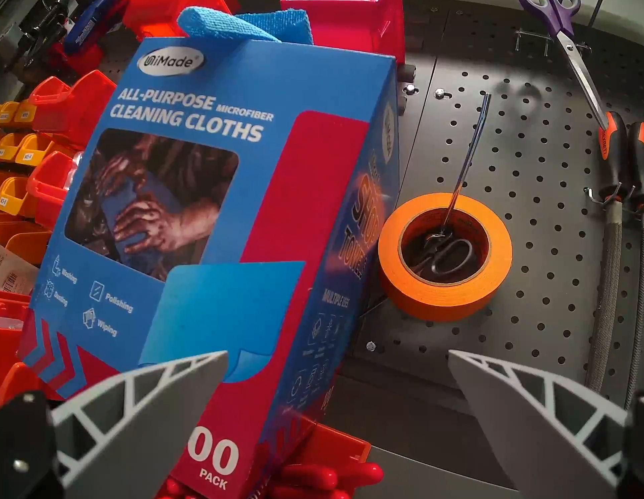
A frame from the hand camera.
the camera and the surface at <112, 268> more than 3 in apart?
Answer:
yep
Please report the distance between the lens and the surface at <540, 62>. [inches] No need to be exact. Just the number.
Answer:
14
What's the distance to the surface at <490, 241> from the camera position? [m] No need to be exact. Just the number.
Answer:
0.26
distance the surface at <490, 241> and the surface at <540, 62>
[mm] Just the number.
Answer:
272
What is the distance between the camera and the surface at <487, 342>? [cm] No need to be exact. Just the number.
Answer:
28
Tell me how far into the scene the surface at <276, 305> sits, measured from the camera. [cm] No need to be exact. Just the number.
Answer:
15
